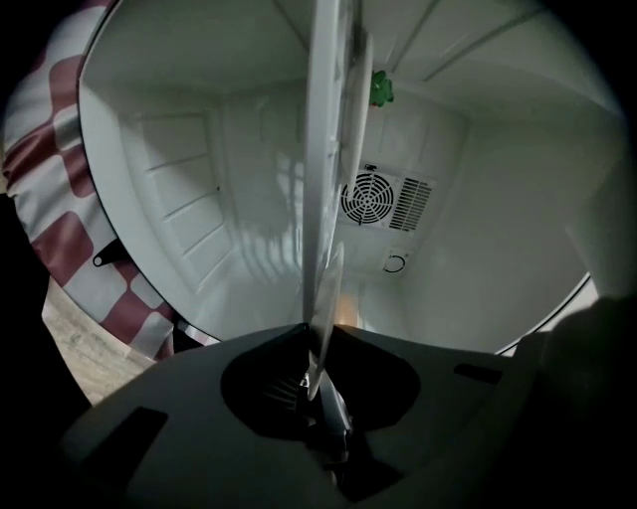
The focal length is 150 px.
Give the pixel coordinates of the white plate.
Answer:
[324,288]

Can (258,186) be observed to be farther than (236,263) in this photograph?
No

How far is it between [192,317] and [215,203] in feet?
0.68

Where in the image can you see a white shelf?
(326,119)

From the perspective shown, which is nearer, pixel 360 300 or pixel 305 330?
pixel 305 330

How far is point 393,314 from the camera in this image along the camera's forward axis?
0.841 feet

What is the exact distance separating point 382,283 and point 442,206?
0.19 m

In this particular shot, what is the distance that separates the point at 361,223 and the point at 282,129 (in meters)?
0.19

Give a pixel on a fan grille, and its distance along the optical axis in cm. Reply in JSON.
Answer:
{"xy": [371, 199], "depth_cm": 21.6}

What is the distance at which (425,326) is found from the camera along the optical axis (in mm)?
199

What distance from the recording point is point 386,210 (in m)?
0.23

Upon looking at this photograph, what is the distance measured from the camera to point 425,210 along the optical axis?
0.21 metres

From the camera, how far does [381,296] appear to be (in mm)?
286

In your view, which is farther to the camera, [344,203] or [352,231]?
[352,231]

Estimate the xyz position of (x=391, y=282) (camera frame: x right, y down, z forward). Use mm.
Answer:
(158, 67, 309)

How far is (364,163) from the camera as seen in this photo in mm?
194

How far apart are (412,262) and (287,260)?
0.27 metres

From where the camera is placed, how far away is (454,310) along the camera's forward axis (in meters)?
0.15

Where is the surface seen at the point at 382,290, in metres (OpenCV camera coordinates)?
(0.132, 0.081, 0.297)

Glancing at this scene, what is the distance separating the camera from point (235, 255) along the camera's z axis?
1.019 feet
